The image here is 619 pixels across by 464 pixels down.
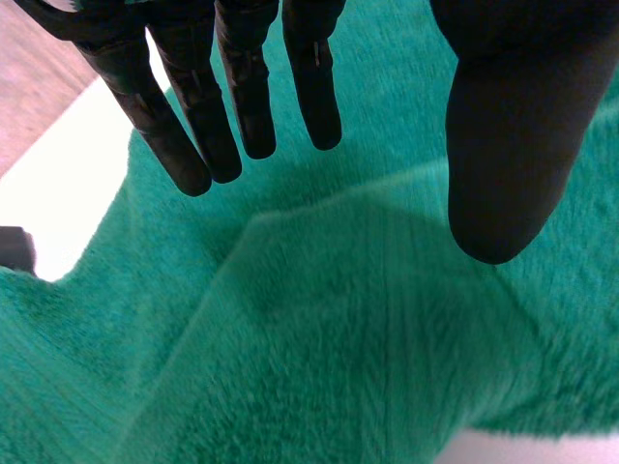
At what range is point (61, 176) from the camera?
401mm

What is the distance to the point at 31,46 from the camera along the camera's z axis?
46.9 centimetres

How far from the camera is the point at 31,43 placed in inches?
18.44

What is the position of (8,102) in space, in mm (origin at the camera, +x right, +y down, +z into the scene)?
(-376, -165, 468)

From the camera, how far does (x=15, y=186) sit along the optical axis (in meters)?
0.446

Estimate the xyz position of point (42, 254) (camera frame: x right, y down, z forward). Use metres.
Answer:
(-0.234, 0.017, 0.327)

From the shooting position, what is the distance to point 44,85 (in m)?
0.489

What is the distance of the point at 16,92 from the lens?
471mm

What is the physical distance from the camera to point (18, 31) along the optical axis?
1.498 ft

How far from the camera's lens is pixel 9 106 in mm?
470

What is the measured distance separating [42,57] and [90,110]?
9.6cm

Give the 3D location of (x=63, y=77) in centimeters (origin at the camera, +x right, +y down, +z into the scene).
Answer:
(-33.0, -21.0, 50.2)

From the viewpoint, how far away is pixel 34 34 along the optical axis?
0.468 meters
